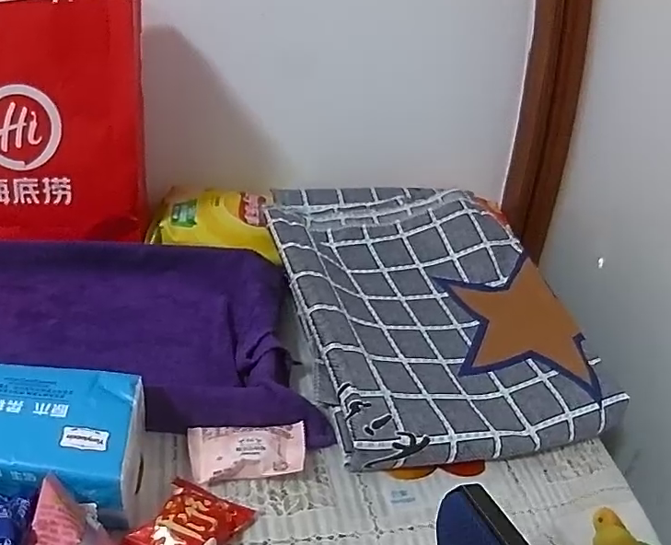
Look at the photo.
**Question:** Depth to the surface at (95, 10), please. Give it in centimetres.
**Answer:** 40.7 cm

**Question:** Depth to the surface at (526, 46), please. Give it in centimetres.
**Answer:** 65.2 cm

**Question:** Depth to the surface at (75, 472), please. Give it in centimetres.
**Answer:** 26.0 cm

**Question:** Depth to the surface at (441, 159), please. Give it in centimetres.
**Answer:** 70.0 cm

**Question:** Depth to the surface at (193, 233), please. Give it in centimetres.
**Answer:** 54.8 cm

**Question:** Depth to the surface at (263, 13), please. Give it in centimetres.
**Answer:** 56.6 cm

